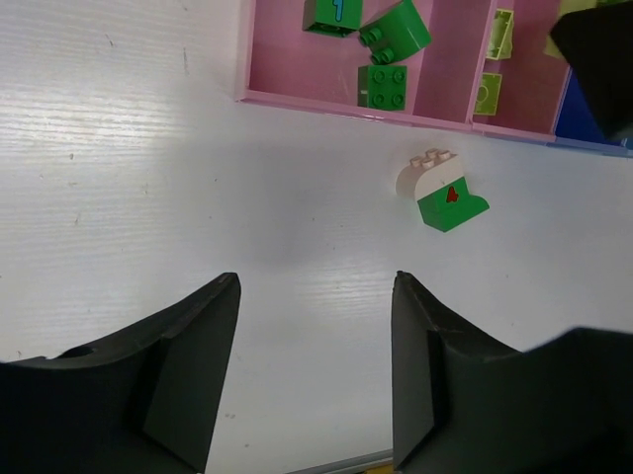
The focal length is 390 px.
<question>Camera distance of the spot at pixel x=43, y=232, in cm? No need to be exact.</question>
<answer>27 cm.</answer>
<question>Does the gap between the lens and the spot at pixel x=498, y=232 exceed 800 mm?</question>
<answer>No.</answer>
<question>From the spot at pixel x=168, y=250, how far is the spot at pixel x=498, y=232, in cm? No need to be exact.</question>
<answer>31 cm.</answer>
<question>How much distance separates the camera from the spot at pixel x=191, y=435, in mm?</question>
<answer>100 mm.</answer>
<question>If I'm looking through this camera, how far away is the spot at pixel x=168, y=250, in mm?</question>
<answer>295 mm.</answer>
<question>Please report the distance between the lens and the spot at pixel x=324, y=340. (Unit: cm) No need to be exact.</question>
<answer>36 cm.</answer>
